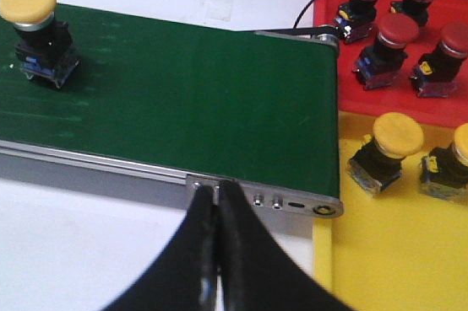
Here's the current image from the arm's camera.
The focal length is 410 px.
Query: From the camera's perspective, if the gripper moves sideways to knock the yellow button at 26,2 aside, is the gripper side farthest from the yellow button at 26,2 its left or right?
Result: right
Query: Measuring sideways from the yellow tray at 405,251, which edge of the frame, right or left, could a ruler reach only in the longest distance?
Result: left
